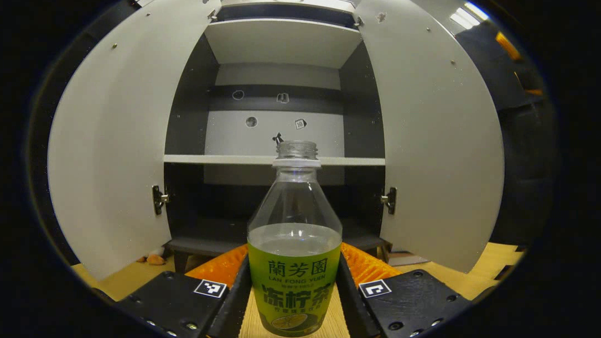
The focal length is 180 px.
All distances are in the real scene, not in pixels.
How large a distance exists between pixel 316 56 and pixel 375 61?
0.885 ft

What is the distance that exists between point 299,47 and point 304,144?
557mm

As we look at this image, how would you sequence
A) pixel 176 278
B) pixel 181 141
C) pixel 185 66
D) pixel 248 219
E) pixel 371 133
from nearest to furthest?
pixel 176 278, pixel 185 66, pixel 181 141, pixel 371 133, pixel 248 219

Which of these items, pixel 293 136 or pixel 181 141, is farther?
pixel 293 136

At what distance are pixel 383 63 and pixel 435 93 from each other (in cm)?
18.1

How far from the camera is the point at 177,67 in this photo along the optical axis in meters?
0.233

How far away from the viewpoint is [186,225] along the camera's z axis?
0.365 metres

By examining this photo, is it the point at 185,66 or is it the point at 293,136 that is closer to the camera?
the point at 185,66

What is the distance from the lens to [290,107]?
576mm

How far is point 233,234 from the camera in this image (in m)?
0.374

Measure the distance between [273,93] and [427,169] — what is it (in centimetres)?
53.1

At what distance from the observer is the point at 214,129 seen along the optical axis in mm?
533

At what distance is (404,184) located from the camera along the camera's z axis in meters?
0.289

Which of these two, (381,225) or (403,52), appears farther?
(381,225)

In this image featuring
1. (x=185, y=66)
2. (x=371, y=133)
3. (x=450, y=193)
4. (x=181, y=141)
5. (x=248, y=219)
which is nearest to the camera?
(x=450, y=193)

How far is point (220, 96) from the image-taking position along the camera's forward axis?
0.525 meters

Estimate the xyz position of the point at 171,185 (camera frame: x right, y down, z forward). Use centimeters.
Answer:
(-26.1, 3.9, 29.3)

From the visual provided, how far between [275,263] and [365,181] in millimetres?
397

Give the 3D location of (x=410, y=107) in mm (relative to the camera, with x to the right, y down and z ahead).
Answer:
(197, -124, 258)

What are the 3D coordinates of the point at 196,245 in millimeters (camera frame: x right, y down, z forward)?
(-207, 176, 281)

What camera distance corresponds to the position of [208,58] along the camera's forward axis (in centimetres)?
40.3

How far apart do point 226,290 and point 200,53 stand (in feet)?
1.827

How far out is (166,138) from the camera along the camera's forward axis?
0.890 ft
